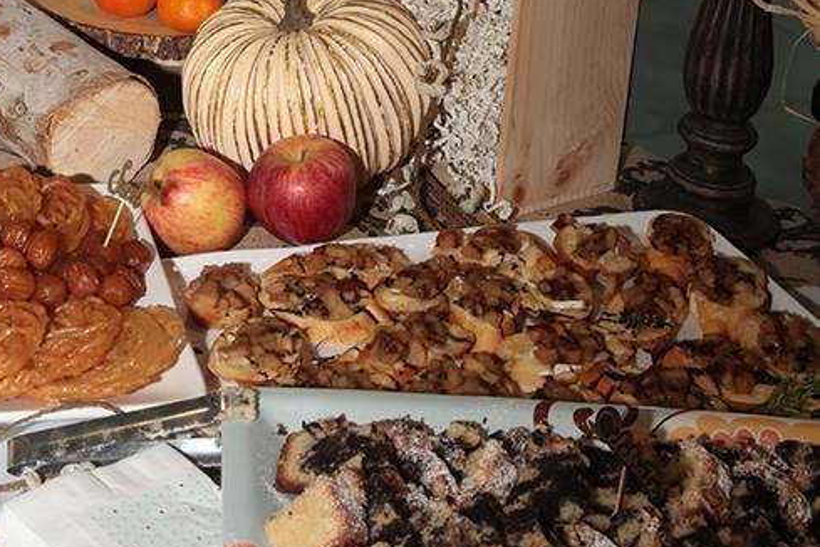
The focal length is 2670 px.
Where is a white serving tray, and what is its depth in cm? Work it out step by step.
Location: (426, 242)
Edges: (170, 262), (814, 317)
Span in the image = sqrt((814 - 170)^2 + (317 - 262)^2) = 646 px
Physical span ≈ 43.0 cm
Depth = focal length * physical span / span in the image = 2670 * 43.0 / 646 = 177.7 cm
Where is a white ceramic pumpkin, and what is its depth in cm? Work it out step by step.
Location: (309, 71)
Edges: (183, 74), (430, 57)
Span in the image = sqrt((430 - 183)^2 + (74 - 57)^2) = 248 px
Physical span ≈ 17.5 cm
Depth = focal length * physical span / span in the image = 2670 * 17.5 / 248 = 188.4 cm
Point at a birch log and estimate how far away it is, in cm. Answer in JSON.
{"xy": [12, 52], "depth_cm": 199.1}
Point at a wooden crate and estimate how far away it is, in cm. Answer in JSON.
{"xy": [567, 57], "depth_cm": 190.1}
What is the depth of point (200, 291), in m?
1.722
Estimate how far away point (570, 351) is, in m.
1.660
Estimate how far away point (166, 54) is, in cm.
209.6
